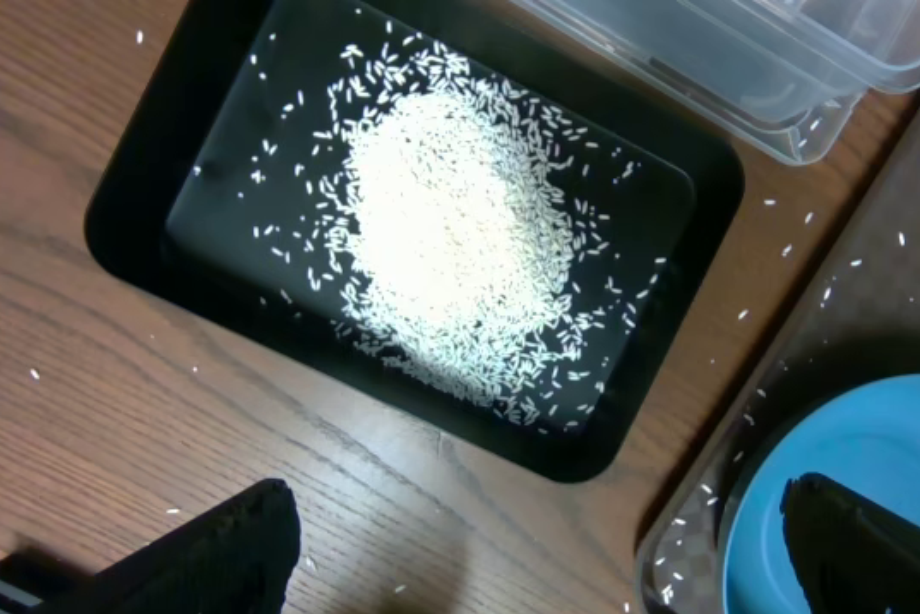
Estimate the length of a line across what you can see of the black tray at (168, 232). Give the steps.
Real size ≈ 27.9 cm
Edge pixels: (154, 74), (680, 321)
Size in the image = √((680 - 154)² + (321 - 74)²) = 581 px
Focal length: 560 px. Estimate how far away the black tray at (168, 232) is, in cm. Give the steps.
Depth = focal length · real size / size in the image = 560 · 27.9 / 581 = 26.9 cm
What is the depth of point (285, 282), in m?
0.29
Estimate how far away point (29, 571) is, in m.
0.29
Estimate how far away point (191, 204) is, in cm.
28.8
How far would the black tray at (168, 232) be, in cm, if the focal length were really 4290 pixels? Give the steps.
Depth = focal length · real size / size in the image = 4290 · 27.9 / 581 = 206.0 cm
